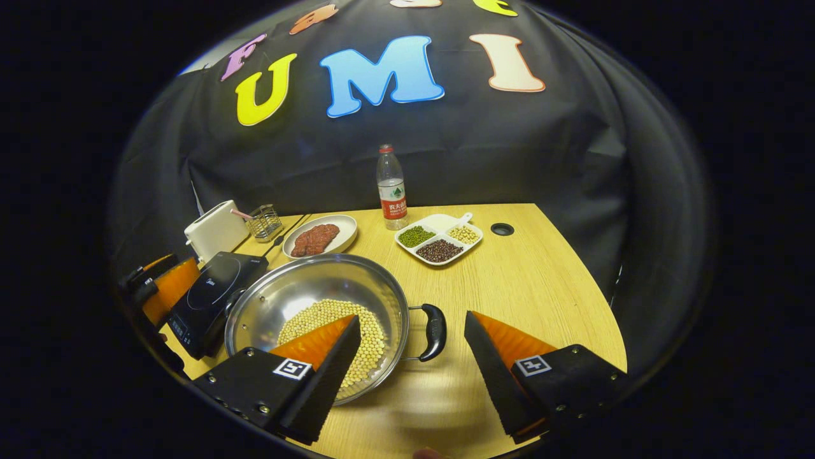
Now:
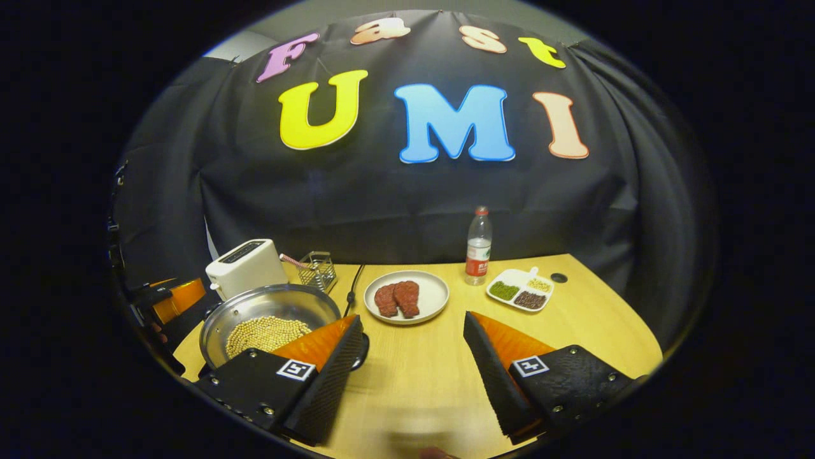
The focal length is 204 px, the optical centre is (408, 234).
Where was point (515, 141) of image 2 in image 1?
[444, 80]
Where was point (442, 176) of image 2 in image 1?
[369, 124]
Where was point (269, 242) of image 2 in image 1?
[229, 202]
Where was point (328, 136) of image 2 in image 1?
[268, 110]
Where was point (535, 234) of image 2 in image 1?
[479, 176]
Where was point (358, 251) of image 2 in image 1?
[303, 202]
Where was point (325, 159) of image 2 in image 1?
[270, 128]
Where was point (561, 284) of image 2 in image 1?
[501, 237]
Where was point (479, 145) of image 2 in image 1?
[402, 88]
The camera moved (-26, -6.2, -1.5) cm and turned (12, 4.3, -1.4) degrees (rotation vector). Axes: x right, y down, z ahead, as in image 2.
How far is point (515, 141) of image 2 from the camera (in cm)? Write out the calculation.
Match in image 1: (444, 80)
Lens distortion: too large to triangulate
Estimated depth ≈ 51.0 cm
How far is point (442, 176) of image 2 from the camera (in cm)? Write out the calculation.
Match in image 1: (369, 124)
Lens distortion: too large to triangulate
Estimated depth ≈ 57.7 cm
